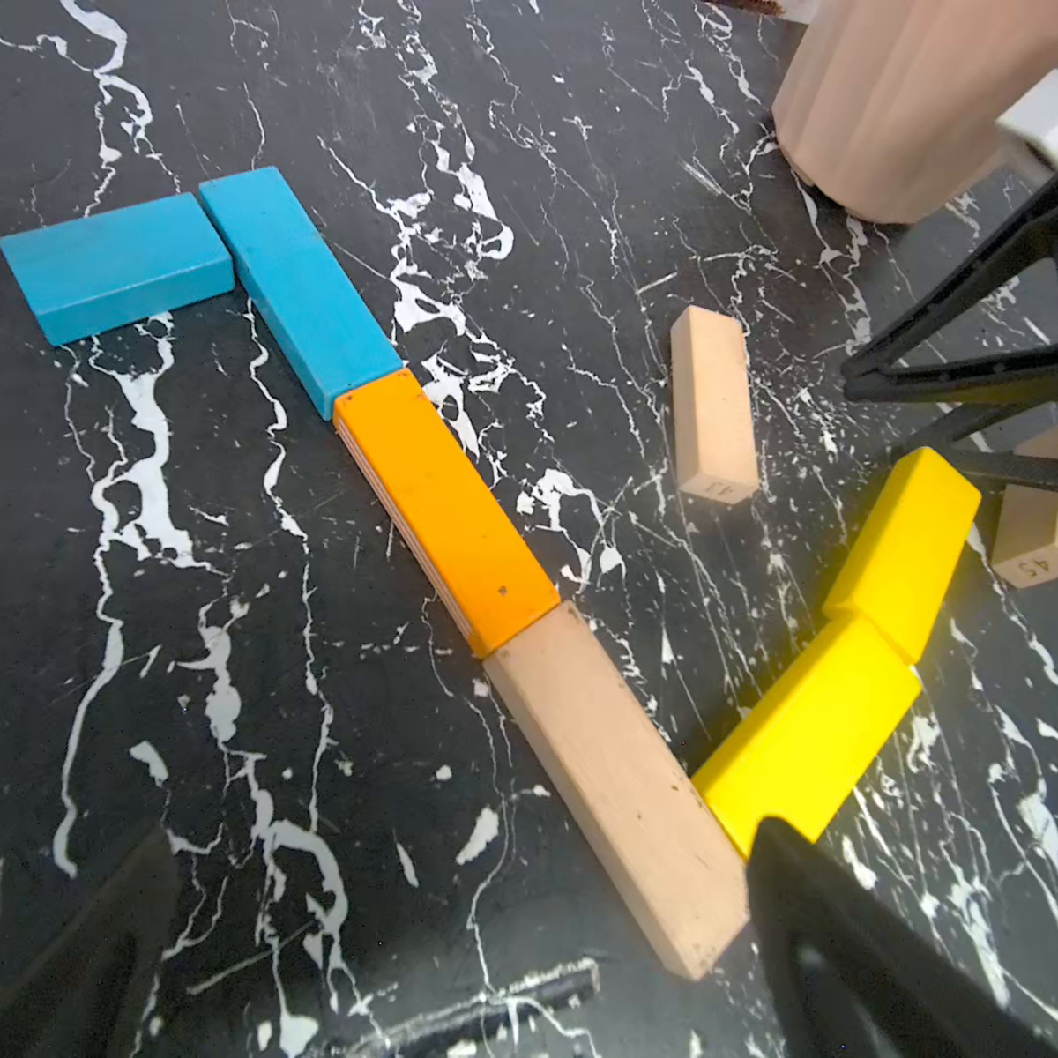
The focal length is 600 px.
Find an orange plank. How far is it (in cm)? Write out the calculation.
Pixel: (446, 512)
Edge pixels: (365, 385), (522, 631)
Size in pixels = √((522 - 365)² + (631 - 385)²) = 292 px
True size ≈ 8.6 cm
Distance from the camera = focal length · true size / size in pixels = 600 · 8.6 / 292 = 17.7 cm
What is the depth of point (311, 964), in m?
0.140
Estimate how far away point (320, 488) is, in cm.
18.7
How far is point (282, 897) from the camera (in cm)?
14.3
